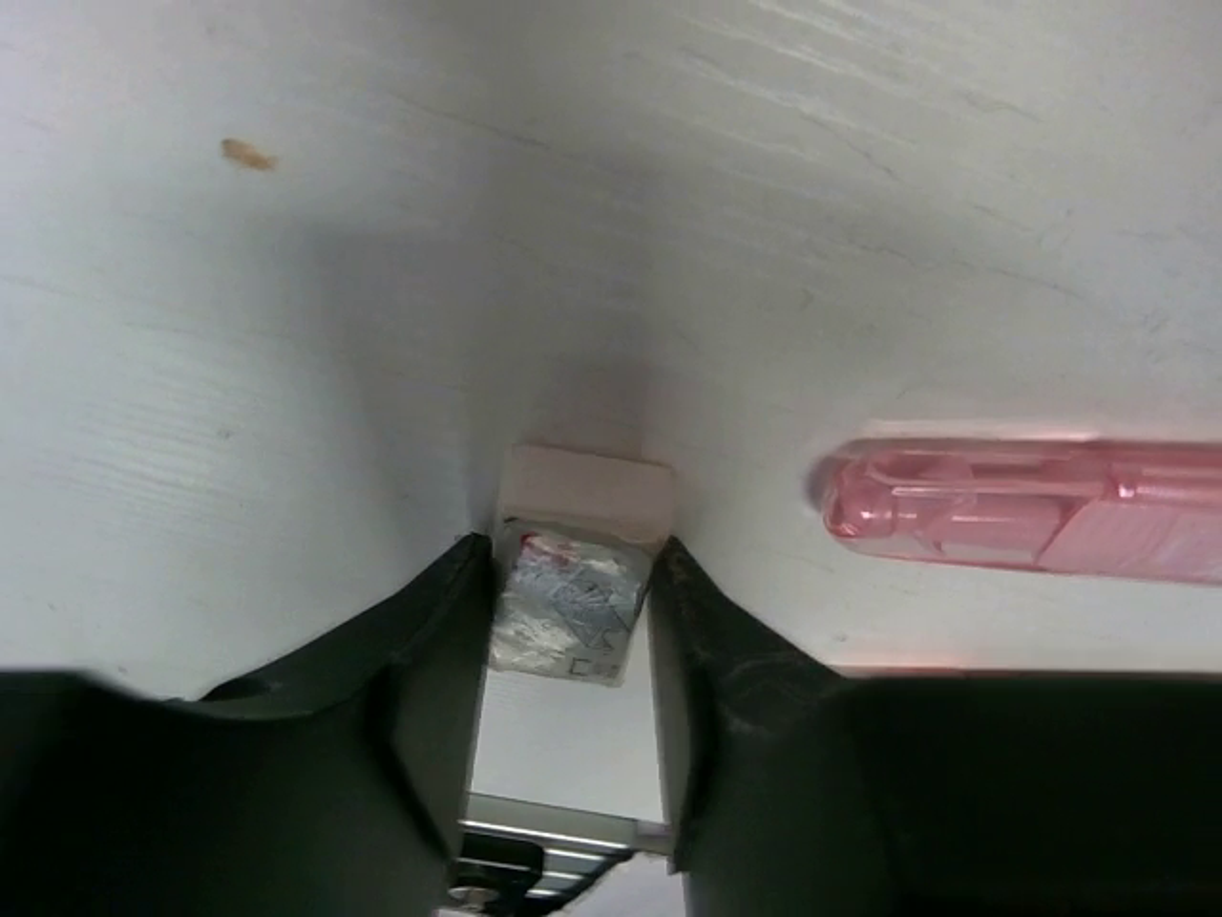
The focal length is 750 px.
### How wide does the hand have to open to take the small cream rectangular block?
Something like 0.5 inches.

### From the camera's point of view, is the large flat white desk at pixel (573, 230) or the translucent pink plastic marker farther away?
My answer is the translucent pink plastic marker.

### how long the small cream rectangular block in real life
1.2 inches end to end.

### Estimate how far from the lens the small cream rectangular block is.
The small cream rectangular block sits about 5.0 inches away.

